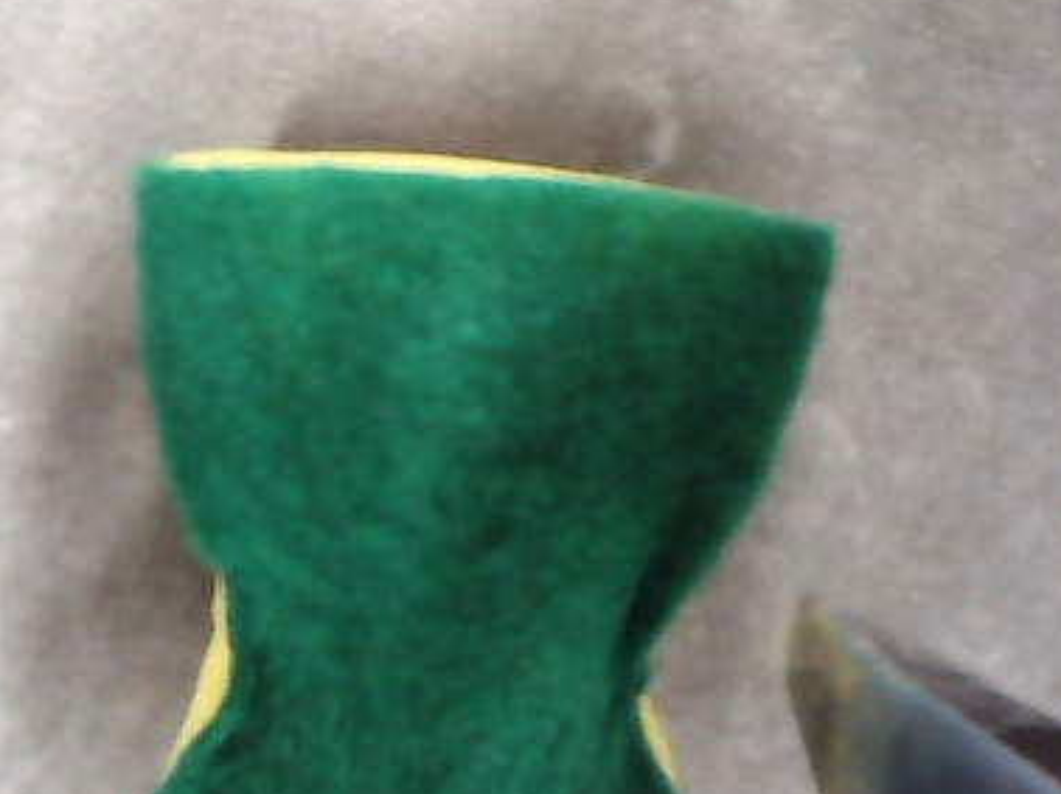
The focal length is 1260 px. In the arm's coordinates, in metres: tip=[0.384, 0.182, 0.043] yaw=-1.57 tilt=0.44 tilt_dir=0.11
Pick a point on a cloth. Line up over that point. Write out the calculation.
Cloth: at (461, 551)
Going straight down, the gripper lands at: (366, 684)
Offset right in the picture ≈ 0.009 m
Offset up in the picture ≈ 0.013 m
Picture right, in the arm's axes = (cos(yaw), sin(yaw)) = (cos(-1.57), sin(-1.57)) = (0.001, -1.000)
Picture up, in the arm's axes = (-sin(yaw), cos(yaw)) = (1.000, 0.001)
Move = offset right × picture right + offset up × picture up = 0.009 × (0.001, -1.000) + 0.013 × (1.000, 0.001) = (0.013, -0.009) m
Goal = tip + move = (0.384, 0.182) + (0.013, -0.009) = (0.397, 0.173) m
Length of the move = √(0.013² + (-0.009)²) = 0.016 m
Lined up to begin with (within 0.02 m)? 0.016 < 0.02, so yes
